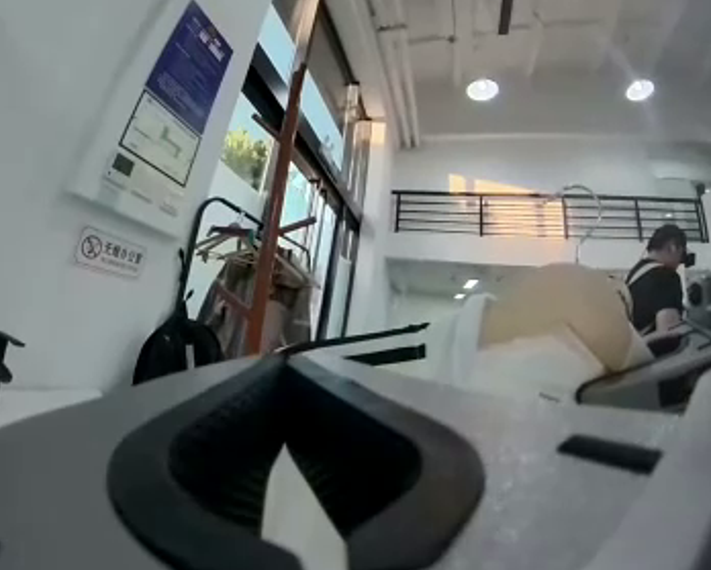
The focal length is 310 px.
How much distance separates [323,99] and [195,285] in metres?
2.938

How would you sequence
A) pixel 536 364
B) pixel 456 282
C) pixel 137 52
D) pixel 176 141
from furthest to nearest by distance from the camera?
pixel 456 282, pixel 176 141, pixel 137 52, pixel 536 364

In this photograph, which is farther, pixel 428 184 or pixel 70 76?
pixel 428 184

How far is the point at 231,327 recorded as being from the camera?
1480 millimetres

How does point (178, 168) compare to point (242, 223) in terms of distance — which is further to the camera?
point (242, 223)

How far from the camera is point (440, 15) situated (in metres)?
3.662

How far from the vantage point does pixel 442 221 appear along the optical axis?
217.76 inches

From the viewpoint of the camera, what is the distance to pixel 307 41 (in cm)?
229.1

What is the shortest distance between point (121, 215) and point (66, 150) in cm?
25.6

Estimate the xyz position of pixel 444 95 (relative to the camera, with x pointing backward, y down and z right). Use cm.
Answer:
(-535.5, -359.5, 191.9)

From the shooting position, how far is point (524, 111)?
5.142m

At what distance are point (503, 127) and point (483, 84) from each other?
2.965 feet

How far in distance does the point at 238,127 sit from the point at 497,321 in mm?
2000

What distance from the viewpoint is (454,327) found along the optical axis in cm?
22.5

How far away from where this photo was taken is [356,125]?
15.129ft

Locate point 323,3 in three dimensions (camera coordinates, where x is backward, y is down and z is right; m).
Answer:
(-2.726, -3.351, -0.211)

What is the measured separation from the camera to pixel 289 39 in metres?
2.182

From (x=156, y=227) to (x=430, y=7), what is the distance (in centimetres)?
525.6

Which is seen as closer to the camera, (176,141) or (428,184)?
(176,141)

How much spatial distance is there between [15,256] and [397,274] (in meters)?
5.881

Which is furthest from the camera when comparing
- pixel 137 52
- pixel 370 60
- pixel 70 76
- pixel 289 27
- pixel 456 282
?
pixel 456 282

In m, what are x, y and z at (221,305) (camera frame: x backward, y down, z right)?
(-1.433, 0.121, -0.643)

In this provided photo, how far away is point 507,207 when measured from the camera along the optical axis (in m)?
5.401
